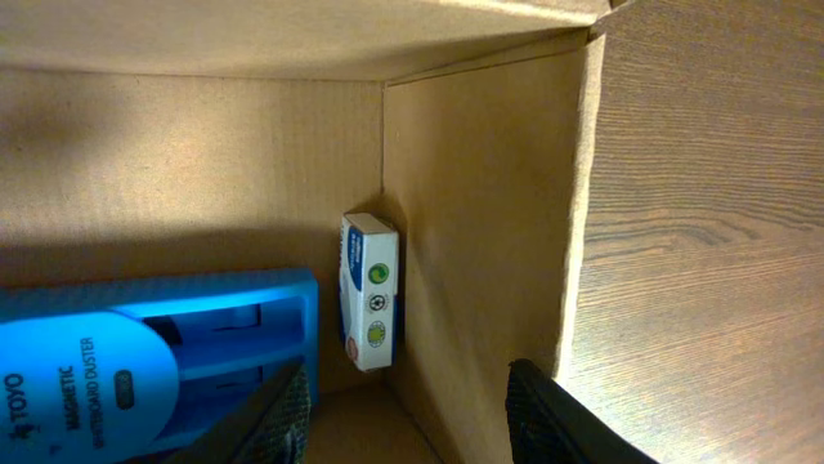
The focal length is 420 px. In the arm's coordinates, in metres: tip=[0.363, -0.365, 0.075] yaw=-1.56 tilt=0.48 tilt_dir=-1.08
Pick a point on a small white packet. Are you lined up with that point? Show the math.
Small white packet: pixel (370, 290)
Where the gripper would land: (331, 281)
Offset right in the image: about 0.008 m
Offset up in the image: about 0.002 m
Image right, in the arm's axes = (cos(yaw), sin(yaw)) = (cos(-1.56), sin(-1.56)) = (0.011, -1.000)
Image up, in the arm's axes = (-sin(yaw), cos(yaw)) = (1.000, 0.011)
Move = offset right * image right + offset up * image up = 0.008 * (0.011, -1.000) + 0.002 * (1.000, 0.011) = (0.002, -0.008) m
Goal = tip + move = (0.363, -0.365) + (0.002, -0.008) = (0.365, -0.373) m
Length of the move = sqrt(0.002^2 + (-0.008)^2) = 0.008 m
Lined up (within 0.02 m)? 0.008 < 0.02, so yes
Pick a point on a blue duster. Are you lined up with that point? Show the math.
Blue duster: pixel (116, 374)
Where the gripper would land: (331, 281)
Offset right in the image: about -0.067 m
Offset up in the image: about -0.013 m
Image right, in the arm's axes = (cos(yaw), sin(yaw)) = (cos(-1.56), sin(-1.56)) = (0.011, -1.000)
Image up, in the arm's axes = (-sin(yaw), cos(yaw)) = (1.000, 0.011)
Move = offset right * image right + offset up * image up = -0.067 * (0.011, -1.000) + (-0.013) * (1.000, 0.011) = (-0.014, 0.067) m
Goal = tip + move = (0.363, -0.365) + (-0.014, 0.067) = (0.349, -0.298) m
Length of the move = sqrt((-0.014)^2 + 0.067^2) = 0.068 m
Lined up (within 0.02 m)? 0.068 >= 0.02, so no
